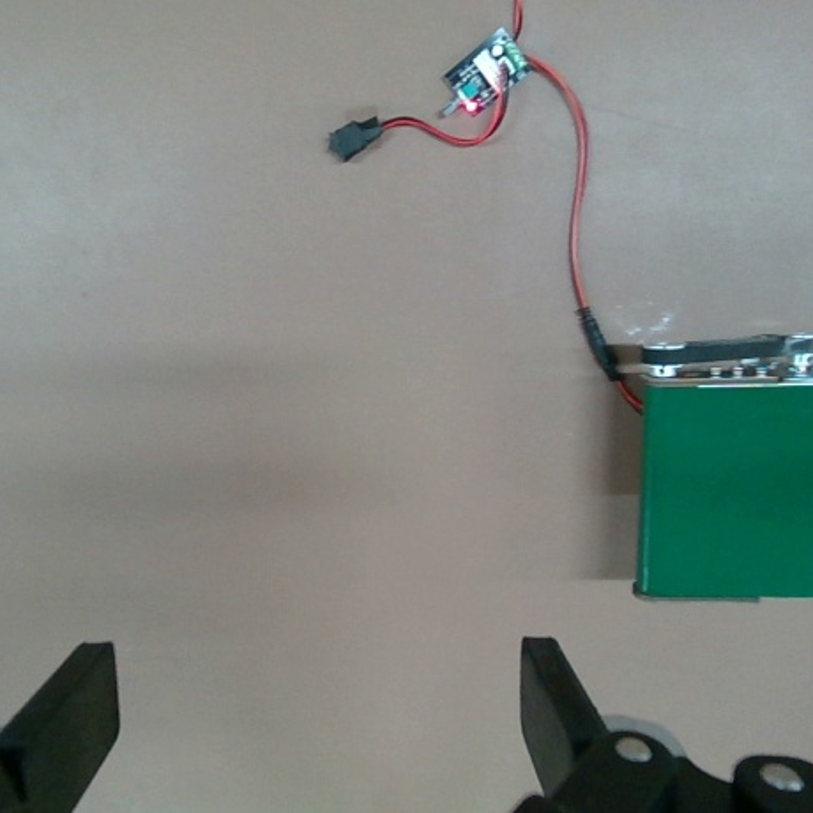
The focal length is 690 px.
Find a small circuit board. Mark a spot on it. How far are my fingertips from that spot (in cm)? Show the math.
Where the fingertips would meet: at (323, 655), depth: about 16.4 cm
Small circuit board: at (495, 60), depth: about 46.5 cm
Forward = object depth - fingertip depth = 46.5 - 16.4 = 30.1 cm
Right of the fingertips: about 9.9 cm
Down from the fingertips: about -29.2 cm
Total distance = sqrt(forward^2 + right^2 + down^2) = sqrt(30.1^2 + 9.9^2 + (-29.2)^2) = 43.1 cm
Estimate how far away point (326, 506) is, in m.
0.558
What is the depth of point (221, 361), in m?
0.541
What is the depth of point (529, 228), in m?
0.497
